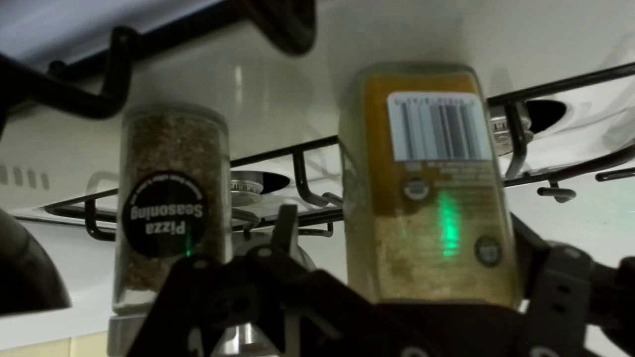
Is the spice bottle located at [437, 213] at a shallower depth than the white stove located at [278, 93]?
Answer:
Yes.
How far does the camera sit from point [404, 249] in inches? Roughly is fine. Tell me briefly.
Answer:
The range from the camera to point [404, 249] is 5 inches.
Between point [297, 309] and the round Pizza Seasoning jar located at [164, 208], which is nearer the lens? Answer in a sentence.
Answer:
From the camera's viewpoint, the closer of the round Pizza Seasoning jar located at [164, 208] and point [297, 309] is point [297, 309].
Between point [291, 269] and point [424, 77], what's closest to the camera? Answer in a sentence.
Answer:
Measured from the camera, the closer of point [291, 269] and point [424, 77] is point [291, 269].
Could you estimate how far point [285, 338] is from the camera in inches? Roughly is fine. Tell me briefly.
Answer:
Point [285, 338] is at a depth of 4 inches.
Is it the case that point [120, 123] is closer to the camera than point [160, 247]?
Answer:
No.
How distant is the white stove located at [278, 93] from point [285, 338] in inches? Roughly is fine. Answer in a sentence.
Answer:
The 3D distance between point [285, 338] and the white stove located at [278, 93] comes to 3 inches.
